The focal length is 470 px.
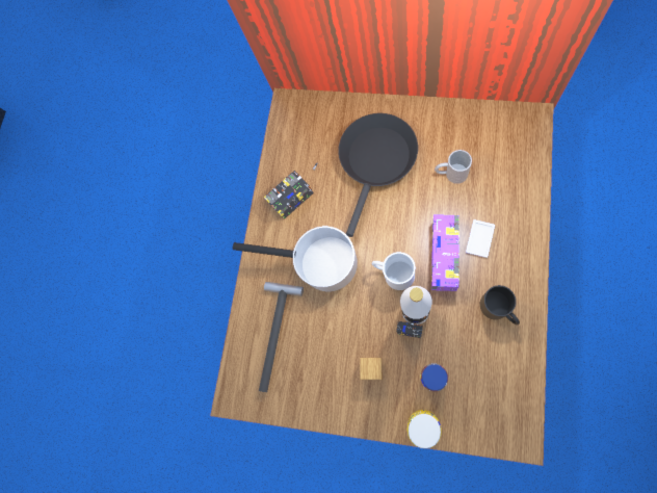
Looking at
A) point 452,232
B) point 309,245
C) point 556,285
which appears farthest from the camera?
point 556,285

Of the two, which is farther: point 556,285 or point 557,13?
point 556,285

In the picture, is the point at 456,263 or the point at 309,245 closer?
the point at 456,263

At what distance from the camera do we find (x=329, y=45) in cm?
130.1

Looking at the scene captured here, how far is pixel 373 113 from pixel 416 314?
25.88 inches

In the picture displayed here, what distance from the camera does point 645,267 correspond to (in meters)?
1.855

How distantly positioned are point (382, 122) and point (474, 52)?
33.8 centimetres

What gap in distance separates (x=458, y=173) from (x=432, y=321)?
423 millimetres

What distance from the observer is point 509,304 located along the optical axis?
123.9 cm

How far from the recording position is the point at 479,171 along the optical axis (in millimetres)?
1367

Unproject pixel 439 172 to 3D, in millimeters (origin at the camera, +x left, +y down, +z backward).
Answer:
(-324, -218, -1352)

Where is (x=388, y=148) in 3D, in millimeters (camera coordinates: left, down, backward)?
(-184, -303, -1432)

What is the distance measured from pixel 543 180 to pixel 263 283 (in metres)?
0.874

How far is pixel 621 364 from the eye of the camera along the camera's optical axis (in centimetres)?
178.0

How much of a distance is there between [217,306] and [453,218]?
125.0 centimetres

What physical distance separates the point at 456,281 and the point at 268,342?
54.6 cm

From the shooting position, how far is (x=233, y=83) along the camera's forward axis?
242.7 cm

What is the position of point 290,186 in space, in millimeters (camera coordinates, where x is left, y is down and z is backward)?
(111, -176, -1390)

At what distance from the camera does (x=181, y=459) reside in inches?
78.40

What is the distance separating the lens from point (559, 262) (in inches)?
75.62

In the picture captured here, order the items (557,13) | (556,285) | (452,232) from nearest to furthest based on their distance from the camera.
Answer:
1. (557,13)
2. (452,232)
3. (556,285)

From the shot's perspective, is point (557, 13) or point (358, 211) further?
point (358, 211)

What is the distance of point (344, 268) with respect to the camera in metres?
1.358
